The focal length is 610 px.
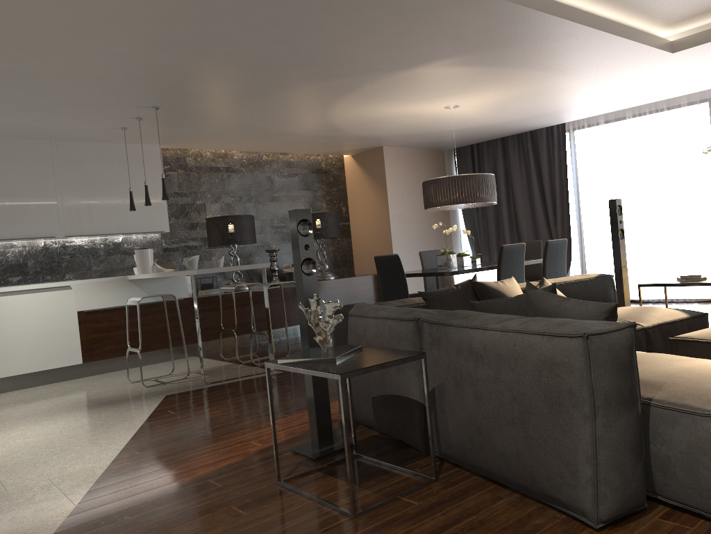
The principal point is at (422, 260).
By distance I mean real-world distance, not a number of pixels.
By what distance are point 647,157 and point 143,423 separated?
21.6ft

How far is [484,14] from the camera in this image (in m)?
4.03

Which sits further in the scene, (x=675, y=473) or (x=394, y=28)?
(x=394, y=28)

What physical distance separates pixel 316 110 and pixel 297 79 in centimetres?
112

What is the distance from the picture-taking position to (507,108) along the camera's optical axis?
6.96 m

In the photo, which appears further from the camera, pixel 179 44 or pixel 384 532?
pixel 179 44

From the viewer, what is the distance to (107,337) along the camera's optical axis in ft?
21.0

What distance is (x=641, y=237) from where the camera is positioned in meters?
8.12

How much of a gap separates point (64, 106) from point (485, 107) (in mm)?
4110

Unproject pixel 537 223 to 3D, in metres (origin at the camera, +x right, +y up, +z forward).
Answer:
(1.67, 0.55, 8.93)

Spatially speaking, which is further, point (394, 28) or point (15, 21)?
point (394, 28)

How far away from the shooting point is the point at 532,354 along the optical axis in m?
2.24

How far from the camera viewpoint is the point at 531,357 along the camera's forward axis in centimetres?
225

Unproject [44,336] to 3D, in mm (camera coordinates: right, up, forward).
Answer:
(-3731, -742, 6029)

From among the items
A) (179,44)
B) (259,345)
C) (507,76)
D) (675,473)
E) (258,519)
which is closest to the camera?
(675,473)

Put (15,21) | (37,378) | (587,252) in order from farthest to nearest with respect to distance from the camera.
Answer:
(587,252) → (37,378) → (15,21)

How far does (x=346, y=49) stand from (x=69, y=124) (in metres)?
3.18

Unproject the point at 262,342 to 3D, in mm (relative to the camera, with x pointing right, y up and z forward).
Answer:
(-2009, -1018, 7636)

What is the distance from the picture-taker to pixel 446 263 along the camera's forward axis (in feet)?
21.0

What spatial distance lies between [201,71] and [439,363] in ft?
10.5

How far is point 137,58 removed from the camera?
13.9 feet

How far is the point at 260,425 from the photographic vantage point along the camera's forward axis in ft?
12.5

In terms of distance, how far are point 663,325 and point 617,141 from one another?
4.86 m
